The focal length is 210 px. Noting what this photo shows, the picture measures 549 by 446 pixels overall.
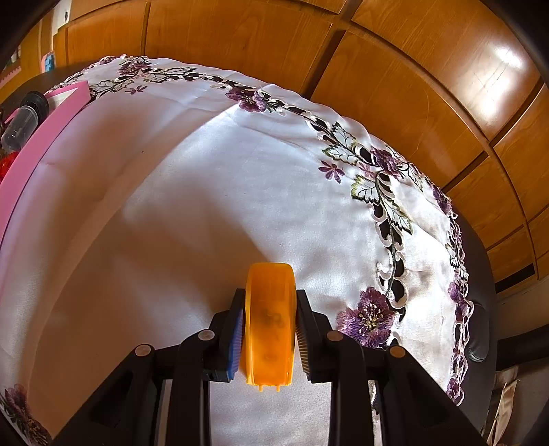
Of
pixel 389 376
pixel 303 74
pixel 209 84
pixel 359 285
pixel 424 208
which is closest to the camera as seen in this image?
pixel 389 376

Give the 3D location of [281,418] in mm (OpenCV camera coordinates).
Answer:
(7, 105, 91)

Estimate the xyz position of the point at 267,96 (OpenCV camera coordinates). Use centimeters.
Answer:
(-0.4, -19.0, 23.6)

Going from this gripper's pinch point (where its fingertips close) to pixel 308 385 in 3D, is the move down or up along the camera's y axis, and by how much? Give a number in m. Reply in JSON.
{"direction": "down", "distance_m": 0.053}

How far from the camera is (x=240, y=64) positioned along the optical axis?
0.931 feet

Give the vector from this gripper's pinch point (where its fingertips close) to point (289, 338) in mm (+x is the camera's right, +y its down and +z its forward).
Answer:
(8, 11, -36)

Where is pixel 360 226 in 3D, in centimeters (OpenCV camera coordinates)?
(8.3, -1.2, 18.0)

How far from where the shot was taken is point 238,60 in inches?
10.86

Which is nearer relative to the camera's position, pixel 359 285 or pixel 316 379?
pixel 316 379

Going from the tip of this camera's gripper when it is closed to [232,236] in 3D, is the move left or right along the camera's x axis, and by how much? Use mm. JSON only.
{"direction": "left", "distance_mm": 25}

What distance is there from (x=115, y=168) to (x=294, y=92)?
0.918 ft

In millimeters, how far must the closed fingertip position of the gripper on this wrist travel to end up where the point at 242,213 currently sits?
61

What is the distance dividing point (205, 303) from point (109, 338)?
0.206ft

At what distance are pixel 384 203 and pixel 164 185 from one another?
0.21 metres

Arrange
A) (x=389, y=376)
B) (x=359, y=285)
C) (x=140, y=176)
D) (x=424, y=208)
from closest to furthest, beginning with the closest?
(x=389, y=376), (x=140, y=176), (x=359, y=285), (x=424, y=208)

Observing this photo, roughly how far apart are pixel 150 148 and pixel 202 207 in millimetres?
75

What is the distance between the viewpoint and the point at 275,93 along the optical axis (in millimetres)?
248

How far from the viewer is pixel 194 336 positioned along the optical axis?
75mm

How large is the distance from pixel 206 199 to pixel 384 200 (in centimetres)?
18.9

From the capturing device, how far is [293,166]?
0.607 ft

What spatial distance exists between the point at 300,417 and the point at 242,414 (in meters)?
0.04

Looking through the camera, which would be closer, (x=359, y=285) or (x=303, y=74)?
(x=359, y=285)

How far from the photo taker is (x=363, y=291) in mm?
149

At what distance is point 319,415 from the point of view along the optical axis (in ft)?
0.32

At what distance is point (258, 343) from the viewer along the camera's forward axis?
9.3cm

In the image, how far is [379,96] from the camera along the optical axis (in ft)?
0.88

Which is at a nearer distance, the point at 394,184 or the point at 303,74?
the point at 394,184
